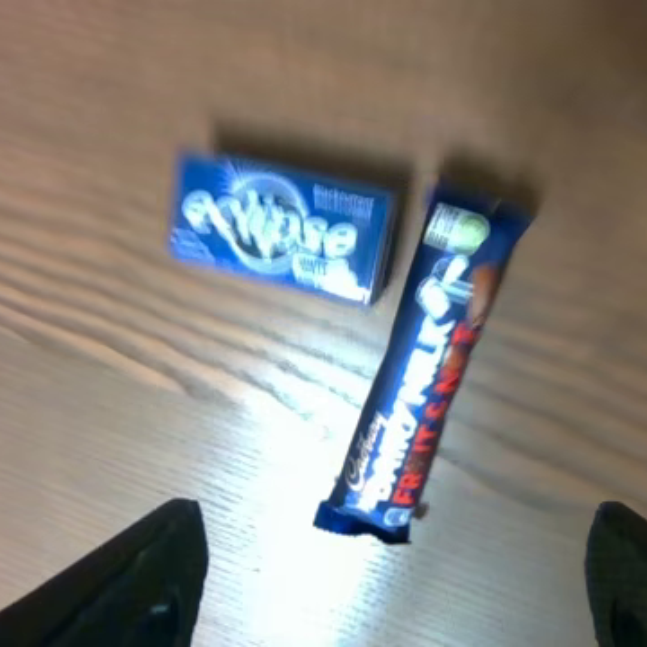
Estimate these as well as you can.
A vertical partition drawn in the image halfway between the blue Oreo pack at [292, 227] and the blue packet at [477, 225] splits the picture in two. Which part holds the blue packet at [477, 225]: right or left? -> right
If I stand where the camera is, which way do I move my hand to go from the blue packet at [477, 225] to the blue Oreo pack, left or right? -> left
